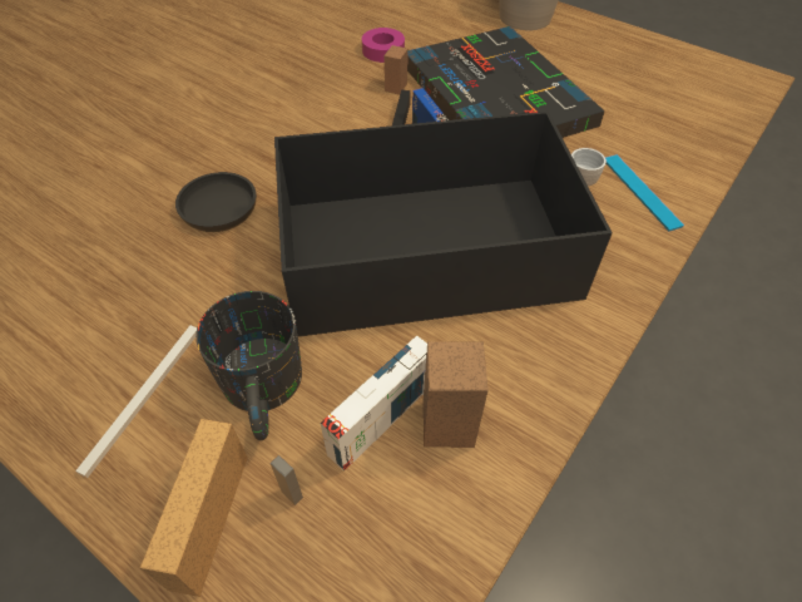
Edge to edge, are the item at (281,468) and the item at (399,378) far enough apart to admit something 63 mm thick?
Nope
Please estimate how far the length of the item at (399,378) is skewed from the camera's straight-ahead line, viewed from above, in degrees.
~42°
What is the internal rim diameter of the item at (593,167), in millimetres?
~35 mm
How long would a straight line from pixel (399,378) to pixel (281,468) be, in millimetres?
~111 mm
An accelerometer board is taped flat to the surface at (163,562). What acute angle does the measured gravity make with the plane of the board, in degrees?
~90°
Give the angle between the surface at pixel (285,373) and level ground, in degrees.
~87°
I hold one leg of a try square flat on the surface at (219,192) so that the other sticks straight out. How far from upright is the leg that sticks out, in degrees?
~0°
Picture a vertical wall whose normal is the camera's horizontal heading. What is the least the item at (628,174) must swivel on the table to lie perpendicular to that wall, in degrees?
~22°
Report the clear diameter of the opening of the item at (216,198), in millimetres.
~80 mm
